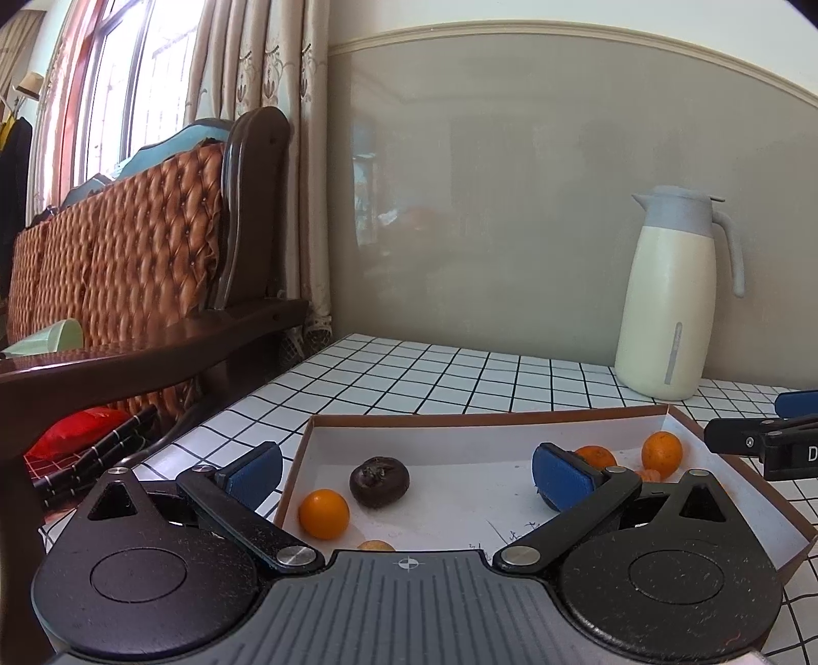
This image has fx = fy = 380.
### Dragging the mouse pointer from the dark round fruit at pixel (379, 481) to the cream thermos jug at pixel (671, 287) in this image, which way would it move, right or left?
right

### Which way should the wrist shift in the image, right or left, to go from hovering above the dark round fruit at pixel (379, 481) to hovering above the cream thermos jug at pixel (671, 287)?
right

